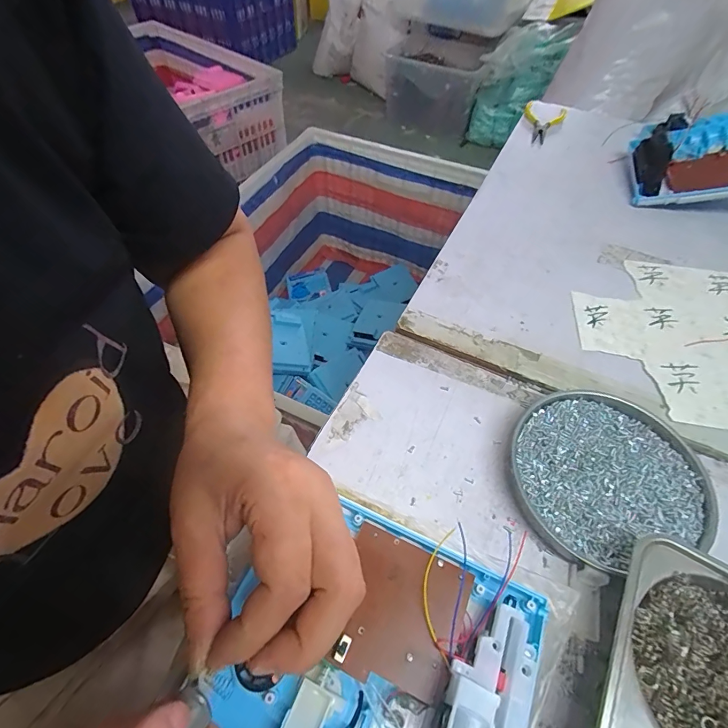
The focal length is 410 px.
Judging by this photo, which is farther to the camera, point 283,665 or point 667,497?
point 667,497

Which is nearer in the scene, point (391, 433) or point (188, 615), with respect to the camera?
point (188, 615)

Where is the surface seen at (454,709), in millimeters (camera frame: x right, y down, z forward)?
(41, 158, 188)

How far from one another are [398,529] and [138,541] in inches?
7.46

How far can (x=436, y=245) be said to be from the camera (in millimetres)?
1256

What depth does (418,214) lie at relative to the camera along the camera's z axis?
3.906 ft

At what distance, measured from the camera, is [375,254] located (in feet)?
4.562

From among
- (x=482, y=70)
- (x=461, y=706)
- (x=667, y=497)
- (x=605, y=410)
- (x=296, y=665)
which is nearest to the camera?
(x=296, y=665)

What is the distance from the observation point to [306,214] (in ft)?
4.474

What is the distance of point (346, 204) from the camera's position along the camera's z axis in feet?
4.264

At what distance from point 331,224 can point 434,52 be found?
1.321 meters

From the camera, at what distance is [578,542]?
28.1cm

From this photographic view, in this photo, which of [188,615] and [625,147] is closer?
[188,615]

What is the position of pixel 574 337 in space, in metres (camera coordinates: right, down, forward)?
(0.202, -0.026, 0.395)

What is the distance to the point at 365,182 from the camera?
3.940 ft

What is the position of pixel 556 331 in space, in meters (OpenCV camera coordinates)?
(0.186, -0.031, 0.398)

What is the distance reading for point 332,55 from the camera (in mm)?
2317

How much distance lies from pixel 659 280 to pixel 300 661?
1.631 feet

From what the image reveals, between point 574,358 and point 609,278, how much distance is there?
0.137 meters

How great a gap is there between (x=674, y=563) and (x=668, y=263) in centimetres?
35.8

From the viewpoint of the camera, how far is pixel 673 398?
35.5 cm

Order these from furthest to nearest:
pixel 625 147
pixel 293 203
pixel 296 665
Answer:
pixel 293 203 → pixel 625 147 → pixel 296 665

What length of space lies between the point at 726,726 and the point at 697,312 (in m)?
0.353
